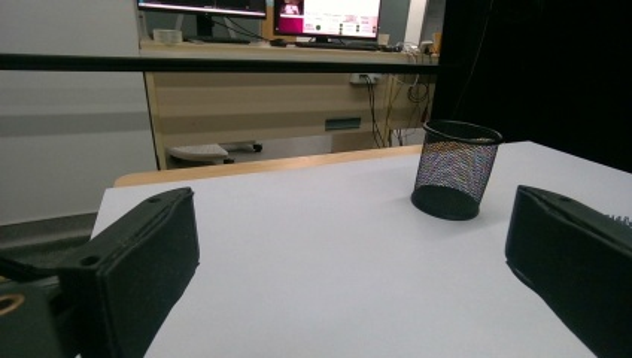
Q: If something were placed exactly halfway between the monitor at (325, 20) and the cup, would it appear to the left of the monitor?
A: no
Q: Pulling the cup toward the side edge of the photo it's closest to: right or left?
A: right
